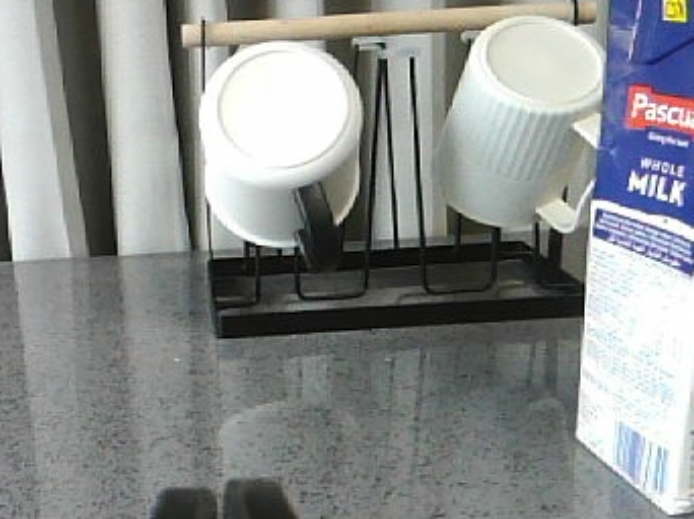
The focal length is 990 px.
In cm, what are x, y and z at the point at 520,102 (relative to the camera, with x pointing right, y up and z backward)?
(8.9, 8.1, -53.3)

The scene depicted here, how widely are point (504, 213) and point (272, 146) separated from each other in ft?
0.51

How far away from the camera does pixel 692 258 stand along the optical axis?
36.5 cm

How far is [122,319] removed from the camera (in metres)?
0.61

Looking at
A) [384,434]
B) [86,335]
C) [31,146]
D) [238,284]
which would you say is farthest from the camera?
[31,146]

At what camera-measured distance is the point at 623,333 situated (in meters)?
0.40

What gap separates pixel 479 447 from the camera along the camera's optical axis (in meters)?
0.44

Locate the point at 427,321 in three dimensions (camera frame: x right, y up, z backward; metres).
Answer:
(0.047, -0.036, -0.590)

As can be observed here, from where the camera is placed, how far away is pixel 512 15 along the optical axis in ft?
1.97

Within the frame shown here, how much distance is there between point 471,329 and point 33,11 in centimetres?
38.8

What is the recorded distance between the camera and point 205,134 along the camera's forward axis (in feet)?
1.71

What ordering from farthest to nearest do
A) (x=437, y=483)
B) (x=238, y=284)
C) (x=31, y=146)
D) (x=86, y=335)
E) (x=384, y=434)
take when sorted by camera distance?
(x=31, y=146) > (x=238, y=284) > (x=86, y=335) > (x=384, y=434) > (x=437, y=483)

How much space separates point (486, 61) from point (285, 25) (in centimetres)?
12.2

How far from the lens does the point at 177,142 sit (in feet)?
2.43

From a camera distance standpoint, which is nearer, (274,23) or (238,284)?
(274,23)

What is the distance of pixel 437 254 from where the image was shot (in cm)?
70.4

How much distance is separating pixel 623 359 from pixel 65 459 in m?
0.24

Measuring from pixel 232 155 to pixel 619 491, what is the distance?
9.68 inches

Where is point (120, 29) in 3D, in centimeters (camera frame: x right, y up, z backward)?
(-16.1, 16.4, -70.4)

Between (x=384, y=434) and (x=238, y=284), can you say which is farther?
(x=238, y=284)

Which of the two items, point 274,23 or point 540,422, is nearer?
point 540,422

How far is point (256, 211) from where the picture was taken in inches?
21.61

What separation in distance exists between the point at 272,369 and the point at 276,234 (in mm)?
83
